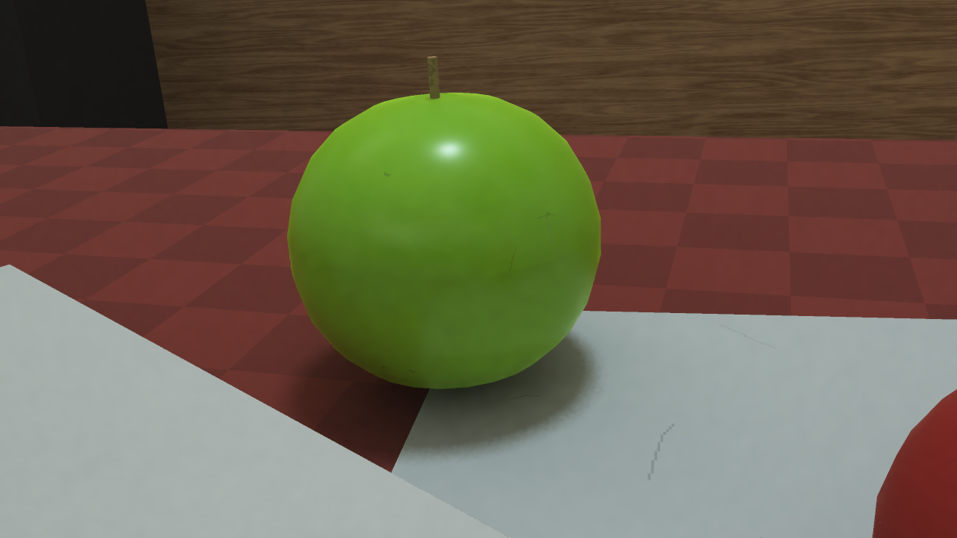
Query: Taking point (55, 79) as the reference, how far behind it is point (560, 128) in depth?
Result: 69.9 centimeters
Query: Taking point (93, 495) as the reference, how far behind it is point (898, 369) in depth?
Result: 12.8 centimeters
Query: Taking point (932, 411) as the reference, how far behind it is point (702, 219) in depth?
Result: 23.6 centimeters
Query: Point (860, 499) to point (93, 495), how far?
Result: 15.4 centimeters
